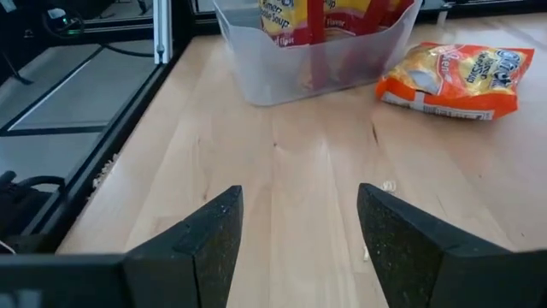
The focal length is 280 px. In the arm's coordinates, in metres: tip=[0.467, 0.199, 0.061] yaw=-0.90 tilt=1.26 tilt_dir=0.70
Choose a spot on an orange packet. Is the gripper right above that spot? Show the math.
Orange packet: pixel (453, 80)
Going straight down, the gripper lands at: (305, 283)
Offset right in the image: about 0.149 m
Offset up in the image: about 0.161 m
Image right, in the arm's axes = (cos(yaw), sin(yaw)) = (cos(-0.90), sin(-0.90)) = (0.622, -0.783)
Image up, in the arm's axes = (-sin(yaw), cos(yaw)) = (0.783, 0.622)
Move = offset right * image right + offset up * image up = 0.149 * (0.622, -0.783) + 0.161 * (0.783, 0.622) = (0.219, -0.017) m
New position = tip + move = (0.467, 0.199) + (0.219, -0.017) = (0.686, 0.182) m
Length of the move = sqrt(0.219^2 + (-0.017)^2) = 0.220 m
Lined up (within 0.02 m)? 0.220 >= 0.02, so no
